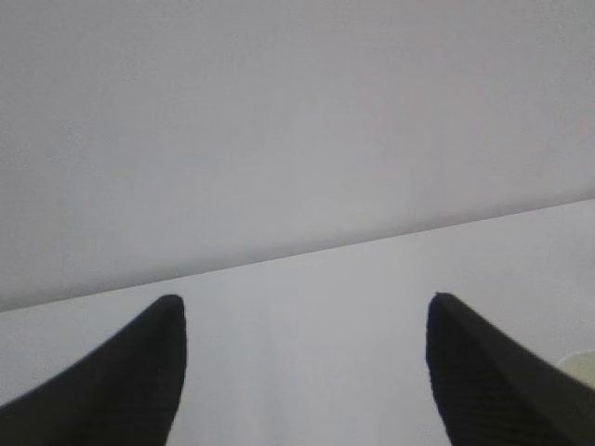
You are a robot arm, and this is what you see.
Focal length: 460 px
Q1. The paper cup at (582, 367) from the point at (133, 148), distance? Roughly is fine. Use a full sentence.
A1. A string stretched from the paper cup at (582, 367) to the point at (133, 148) would measure 427 millimeters.

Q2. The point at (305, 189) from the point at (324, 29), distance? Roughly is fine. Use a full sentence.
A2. A string stretched from the point at (305, 189) to the point at (324, 29) would measure 187 millimeters.

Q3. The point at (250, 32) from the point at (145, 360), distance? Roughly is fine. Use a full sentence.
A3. A string stretched from the point at (250, 32) to the point at (145, 360) would measure 364 millimeters.

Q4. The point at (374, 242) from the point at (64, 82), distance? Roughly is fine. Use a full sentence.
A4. A string stretched from the point at (374, 242) to the point at (64, 82) would measure 392 millimeters.

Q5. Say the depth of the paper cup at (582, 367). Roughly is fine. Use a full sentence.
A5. In this image, the depth of the paper cup at (582, 367) is roughly 325 millimeters.

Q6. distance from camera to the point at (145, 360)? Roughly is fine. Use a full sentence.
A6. Measured from the camera, the point at (145, 360) is 92 millimeters away.

